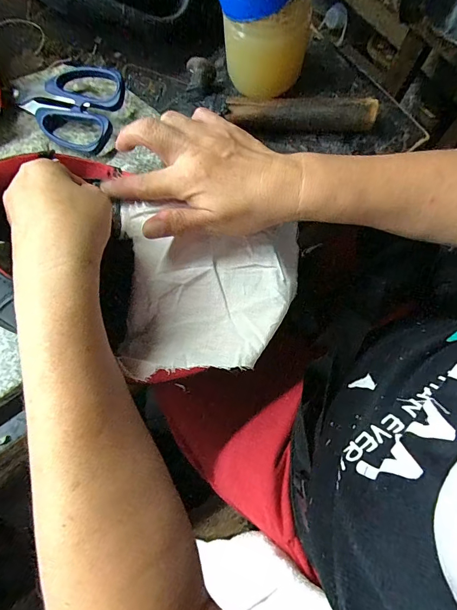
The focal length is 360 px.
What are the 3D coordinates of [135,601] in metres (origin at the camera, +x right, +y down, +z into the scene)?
(-0.044, 0.138, 0.169)

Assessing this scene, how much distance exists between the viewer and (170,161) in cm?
28.5

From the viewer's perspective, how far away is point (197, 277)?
0.296 metres

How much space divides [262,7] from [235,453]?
0.434 meters

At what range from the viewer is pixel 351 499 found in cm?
23.3

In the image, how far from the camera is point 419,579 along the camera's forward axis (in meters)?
0.157

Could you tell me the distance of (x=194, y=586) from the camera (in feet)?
0.641

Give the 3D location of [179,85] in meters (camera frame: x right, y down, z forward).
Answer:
(-0.051, -0.229, 0.378)

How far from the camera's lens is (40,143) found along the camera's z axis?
13.61 inches

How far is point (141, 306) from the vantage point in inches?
11.48

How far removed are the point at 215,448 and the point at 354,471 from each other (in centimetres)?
23.3

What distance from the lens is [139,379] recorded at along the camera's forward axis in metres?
0.238

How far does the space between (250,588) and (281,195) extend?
16.20 inches

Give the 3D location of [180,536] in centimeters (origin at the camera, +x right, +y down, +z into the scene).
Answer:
(-2.6, 12.6, 19.7)

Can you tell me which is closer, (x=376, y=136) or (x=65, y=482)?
(x=65, y=482)

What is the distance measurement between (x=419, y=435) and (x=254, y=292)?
0.506 ft

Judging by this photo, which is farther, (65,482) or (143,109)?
(143,109)

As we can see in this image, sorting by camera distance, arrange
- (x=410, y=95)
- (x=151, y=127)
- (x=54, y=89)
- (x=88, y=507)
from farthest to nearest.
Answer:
1. (x=410, y=95)
2. (x=54, y=89)
3. (x=151, y=127)
4. (x=88, y=507)

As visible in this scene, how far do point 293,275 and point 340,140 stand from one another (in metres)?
0.146

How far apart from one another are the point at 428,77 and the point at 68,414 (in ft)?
3.243

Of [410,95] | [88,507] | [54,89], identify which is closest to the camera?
[88,507]

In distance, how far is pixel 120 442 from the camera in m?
0.194

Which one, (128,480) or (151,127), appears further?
(151,127)
